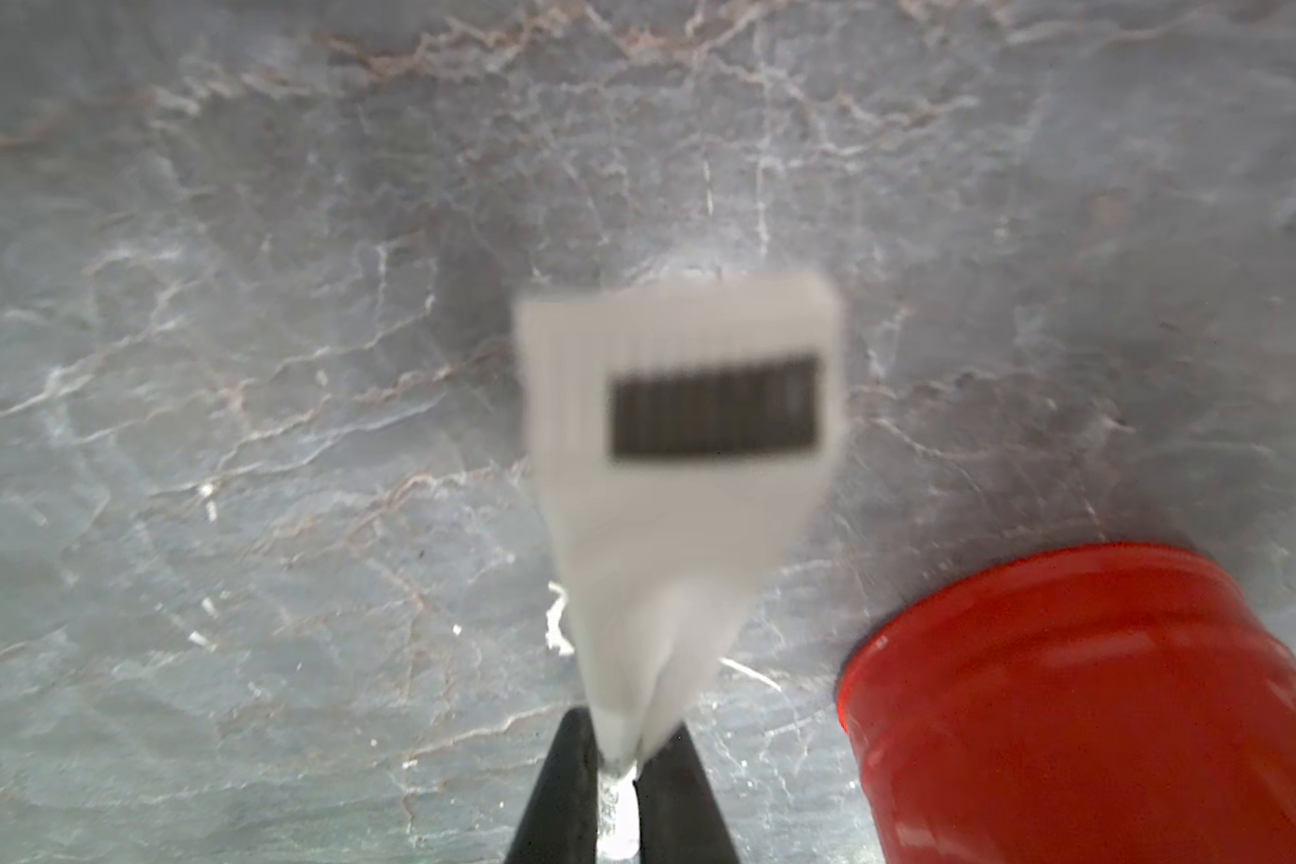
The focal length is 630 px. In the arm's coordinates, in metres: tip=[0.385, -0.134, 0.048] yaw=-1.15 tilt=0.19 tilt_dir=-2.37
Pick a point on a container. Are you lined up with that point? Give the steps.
Container: pixel (1133, 759)
Spot straight below the gripper: (607, 558)
Offset right in the image ≈ 0.083 m
Offset up in the image ≈ -0.009 m
Image right, in the arm's axes = (cos(yaw), sin(yaw)) = (cos(-1.15), sin(-1.15)) = (0.408, -0.913)
Image up, in the arm's axes = (-sin(yaw), cos(yaw)) = (0.913, 0.408)
Move = offset right · image right + offset up · image up = 0.083 · (0.408, -0.913) + (-0.009) · (0.913, 0.408) = (0.026, -0.079) m
New position = tip + move = (0.385, -0.134) + (0.026, -0.079) = (0.411, -0.213) m
Length of the move = √(0.026² + (-0.079)²) = 0.083 m
Lined up (within 0.02 m)? 0.083 ≥ 0.02, so no
